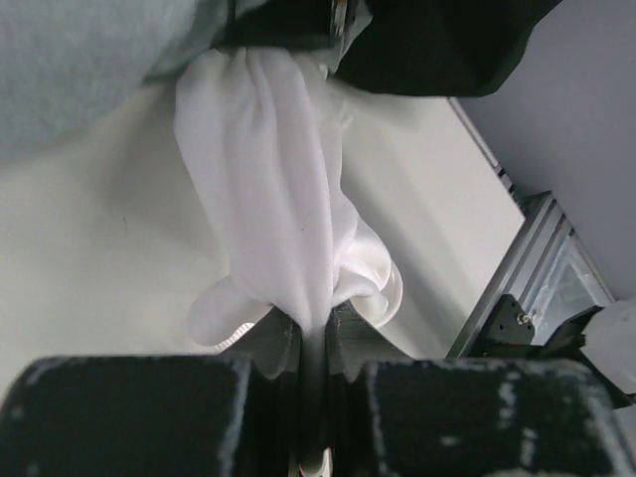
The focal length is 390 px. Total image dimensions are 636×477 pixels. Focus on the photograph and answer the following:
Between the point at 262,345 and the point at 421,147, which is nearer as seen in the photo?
the point at 262,345

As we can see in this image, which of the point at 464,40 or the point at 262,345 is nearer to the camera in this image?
the point at 262,345

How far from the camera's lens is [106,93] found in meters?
0.236

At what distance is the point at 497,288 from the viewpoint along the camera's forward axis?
1.622ft

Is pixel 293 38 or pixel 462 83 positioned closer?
pixel 293 38

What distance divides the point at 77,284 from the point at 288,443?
26.8cm

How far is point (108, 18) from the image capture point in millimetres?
197

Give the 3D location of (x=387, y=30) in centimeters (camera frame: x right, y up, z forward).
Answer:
(5.9, 18.9, 34.5)

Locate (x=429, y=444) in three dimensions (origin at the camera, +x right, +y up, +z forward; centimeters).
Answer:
(0.9, -1.6, 3.0)

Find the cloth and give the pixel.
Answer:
(273, 169)

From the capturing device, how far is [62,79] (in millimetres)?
208

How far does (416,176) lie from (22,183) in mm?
377

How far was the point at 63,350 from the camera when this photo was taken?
0.259 m

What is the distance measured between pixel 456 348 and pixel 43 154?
430 mm

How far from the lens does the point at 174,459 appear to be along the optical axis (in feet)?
0.098

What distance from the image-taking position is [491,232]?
51.5 centimetres

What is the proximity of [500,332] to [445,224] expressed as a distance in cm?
14.6

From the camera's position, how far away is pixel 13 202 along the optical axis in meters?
0.261

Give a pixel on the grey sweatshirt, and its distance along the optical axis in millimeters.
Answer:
[80, 60], 204 millimeters
